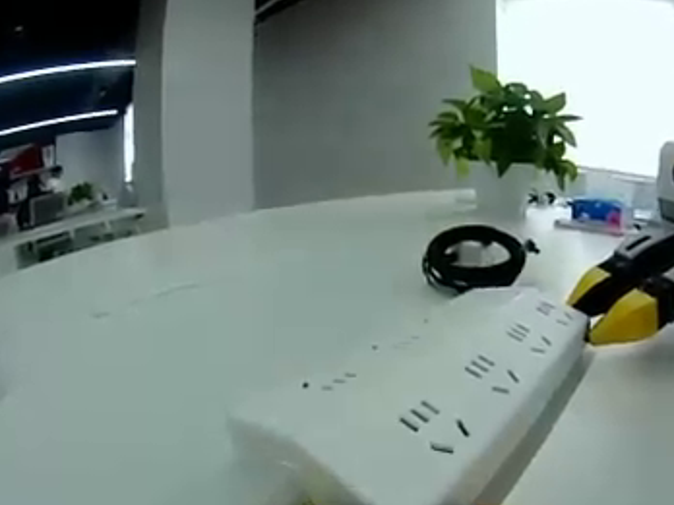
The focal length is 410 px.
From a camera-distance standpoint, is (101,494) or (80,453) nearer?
(101,494)

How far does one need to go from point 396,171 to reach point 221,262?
241.2 centimetres

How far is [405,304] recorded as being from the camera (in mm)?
340

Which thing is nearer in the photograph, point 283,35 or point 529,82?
point 529,82

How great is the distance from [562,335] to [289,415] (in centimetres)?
15.9

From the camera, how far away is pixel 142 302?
1.297 ft

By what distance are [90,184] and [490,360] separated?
223.00 inches

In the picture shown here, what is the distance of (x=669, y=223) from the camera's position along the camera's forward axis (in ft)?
0.810

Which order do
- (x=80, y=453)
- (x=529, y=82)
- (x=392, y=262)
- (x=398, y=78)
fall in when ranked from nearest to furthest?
(x=80, y=453) → (x=392, y=262) → (x=529, y=82) → (x=398, y=78)

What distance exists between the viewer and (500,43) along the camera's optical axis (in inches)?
83.63

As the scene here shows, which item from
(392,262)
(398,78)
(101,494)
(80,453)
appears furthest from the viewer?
(398,78)

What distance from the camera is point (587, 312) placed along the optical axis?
0.248 m

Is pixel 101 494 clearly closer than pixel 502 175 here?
Yes

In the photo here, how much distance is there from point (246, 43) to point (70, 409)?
10.161 ft

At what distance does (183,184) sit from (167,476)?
276.8cm

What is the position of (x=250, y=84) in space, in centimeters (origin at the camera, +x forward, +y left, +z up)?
(285.2, 66.3, 127.1)

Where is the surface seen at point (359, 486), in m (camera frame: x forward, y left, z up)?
(0.105, -0.005, -0.067)

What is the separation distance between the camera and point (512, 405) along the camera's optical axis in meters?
0.144

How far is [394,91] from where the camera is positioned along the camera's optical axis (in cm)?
270.9

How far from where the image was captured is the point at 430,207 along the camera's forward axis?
104.4 cm

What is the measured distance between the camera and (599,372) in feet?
0.672

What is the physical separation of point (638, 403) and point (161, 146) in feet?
9.314

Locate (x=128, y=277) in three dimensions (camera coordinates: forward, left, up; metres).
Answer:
(0.507, 0.284, -0.023)
